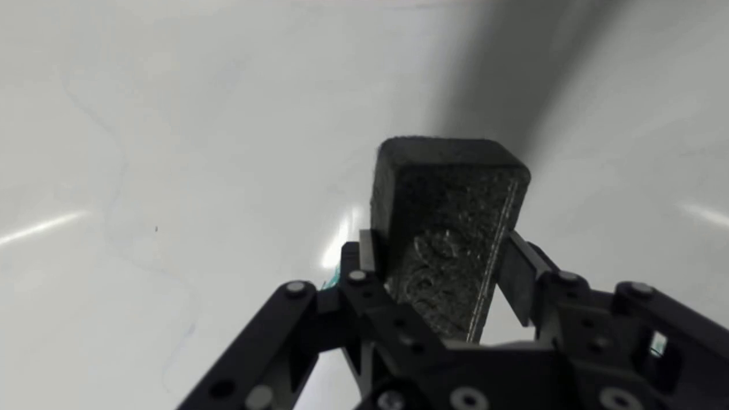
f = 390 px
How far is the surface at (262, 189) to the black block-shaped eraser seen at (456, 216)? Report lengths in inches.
6.0 inches
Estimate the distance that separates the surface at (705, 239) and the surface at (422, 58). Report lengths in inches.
8.6 inches
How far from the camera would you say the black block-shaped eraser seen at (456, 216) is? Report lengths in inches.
5.6 inches
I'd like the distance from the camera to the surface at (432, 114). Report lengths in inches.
9.5 inches
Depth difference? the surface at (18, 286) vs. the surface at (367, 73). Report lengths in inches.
1.7 inches
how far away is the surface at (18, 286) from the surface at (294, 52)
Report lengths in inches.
10.1 inches
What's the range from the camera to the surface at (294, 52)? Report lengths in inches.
9.1 inches
